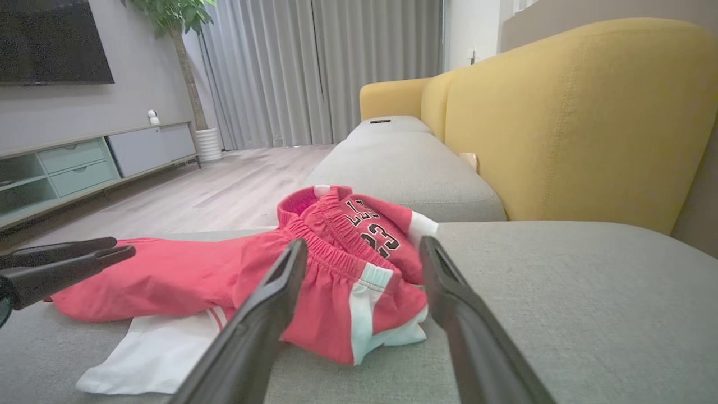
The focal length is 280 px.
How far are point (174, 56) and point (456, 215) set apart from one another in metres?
3.864

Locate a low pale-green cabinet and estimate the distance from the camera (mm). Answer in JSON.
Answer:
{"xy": [84, 163], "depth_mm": 1818}

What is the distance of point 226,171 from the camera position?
108.83 inches

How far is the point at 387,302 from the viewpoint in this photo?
203mm

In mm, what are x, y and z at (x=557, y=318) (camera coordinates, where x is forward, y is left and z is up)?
(242, -176, -84)

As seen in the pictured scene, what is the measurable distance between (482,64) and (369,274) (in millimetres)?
1136

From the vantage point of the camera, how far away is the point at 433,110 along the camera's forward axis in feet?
6.188

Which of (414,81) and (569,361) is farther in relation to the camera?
(414,81)

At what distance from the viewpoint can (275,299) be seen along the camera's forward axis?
0.080 m

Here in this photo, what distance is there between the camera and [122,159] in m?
2.075

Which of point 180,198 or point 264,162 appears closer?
point 180,198

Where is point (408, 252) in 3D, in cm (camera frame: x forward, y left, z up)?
(24.3, -4.3, -2.4)

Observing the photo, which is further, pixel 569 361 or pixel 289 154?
pixel 289 154

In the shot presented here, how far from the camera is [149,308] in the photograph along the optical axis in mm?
271

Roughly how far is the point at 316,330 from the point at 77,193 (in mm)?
2457

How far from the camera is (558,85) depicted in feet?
1.639

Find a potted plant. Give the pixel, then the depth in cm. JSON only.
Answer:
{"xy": [190, 68], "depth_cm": 304.3}

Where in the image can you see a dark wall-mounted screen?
[51,38]

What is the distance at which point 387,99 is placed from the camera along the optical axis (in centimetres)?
271.7

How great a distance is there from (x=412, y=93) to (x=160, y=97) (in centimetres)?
264.4
